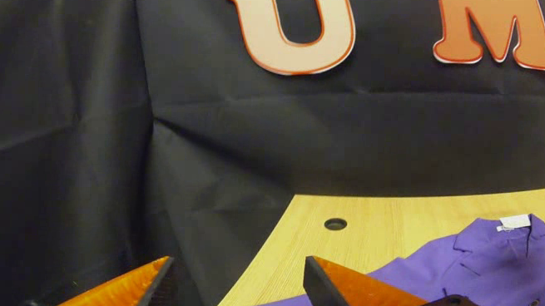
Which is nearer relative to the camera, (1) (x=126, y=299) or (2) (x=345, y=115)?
(1) (x=126, y=299)

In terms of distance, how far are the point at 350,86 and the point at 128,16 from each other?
0.699m

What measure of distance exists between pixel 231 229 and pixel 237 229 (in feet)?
0.068

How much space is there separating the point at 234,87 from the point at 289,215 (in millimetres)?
443

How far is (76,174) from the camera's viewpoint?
1.749 ft

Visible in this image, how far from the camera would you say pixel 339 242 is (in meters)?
0.579

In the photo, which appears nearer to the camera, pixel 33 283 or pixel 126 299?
pixel 126 299

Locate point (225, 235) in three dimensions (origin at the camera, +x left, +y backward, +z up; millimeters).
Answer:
(156, -880, -331)

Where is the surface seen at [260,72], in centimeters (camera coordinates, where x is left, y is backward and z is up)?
(3.0, -69.6, 24.8)

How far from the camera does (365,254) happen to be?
1.712 feet

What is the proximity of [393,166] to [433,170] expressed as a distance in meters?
0.122

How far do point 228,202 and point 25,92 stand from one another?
2.414ft

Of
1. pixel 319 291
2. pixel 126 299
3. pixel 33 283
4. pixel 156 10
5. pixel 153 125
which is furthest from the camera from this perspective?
pixel 153 125

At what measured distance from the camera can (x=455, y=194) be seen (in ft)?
2.127

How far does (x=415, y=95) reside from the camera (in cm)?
57.1

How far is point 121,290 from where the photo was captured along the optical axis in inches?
3.73

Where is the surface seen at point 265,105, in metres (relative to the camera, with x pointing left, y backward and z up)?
(0.019, -0.738, 0.153)

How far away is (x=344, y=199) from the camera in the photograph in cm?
78.7

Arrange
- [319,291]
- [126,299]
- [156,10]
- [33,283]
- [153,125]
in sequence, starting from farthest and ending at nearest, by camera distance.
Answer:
[153,125] → [156,10] → [33,283] → [319,291] → [126,299]

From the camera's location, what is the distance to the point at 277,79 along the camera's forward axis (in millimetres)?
688

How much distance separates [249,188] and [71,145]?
58.3 centimetres

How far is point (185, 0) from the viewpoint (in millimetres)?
644

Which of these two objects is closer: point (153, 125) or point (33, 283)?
point (33, 283)
